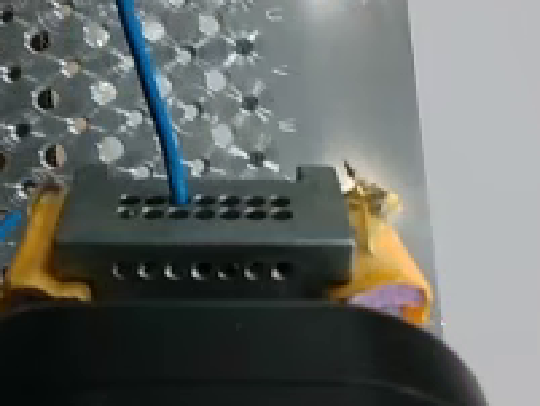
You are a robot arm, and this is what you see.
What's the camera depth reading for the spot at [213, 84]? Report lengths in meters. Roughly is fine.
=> 0.29 m
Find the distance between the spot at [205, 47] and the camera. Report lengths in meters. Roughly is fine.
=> 0.29 m
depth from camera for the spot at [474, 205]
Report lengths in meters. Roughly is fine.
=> 0.32 m
